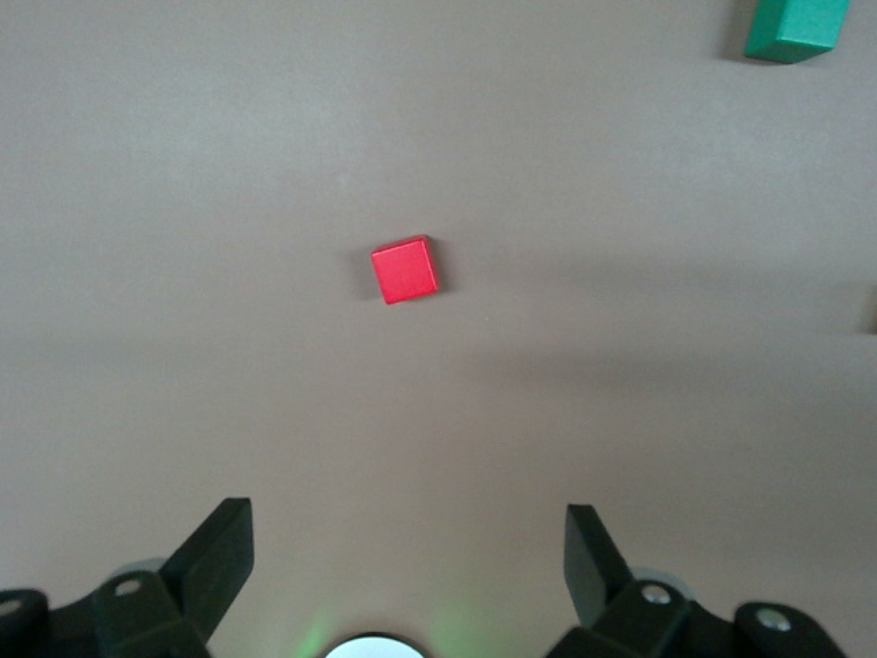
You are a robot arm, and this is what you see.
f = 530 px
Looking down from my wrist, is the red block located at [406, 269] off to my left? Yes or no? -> yes
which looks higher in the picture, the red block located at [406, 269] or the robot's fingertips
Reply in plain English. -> The red block located at [406, 269] is higher in the picture.
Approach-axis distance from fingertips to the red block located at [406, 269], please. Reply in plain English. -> The gripper's remaining advance to be level with the red block located at [406, 269] is 12.5 in.
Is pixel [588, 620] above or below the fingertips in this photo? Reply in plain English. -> In the photo, pixel [588, 620] is below the fingertips.
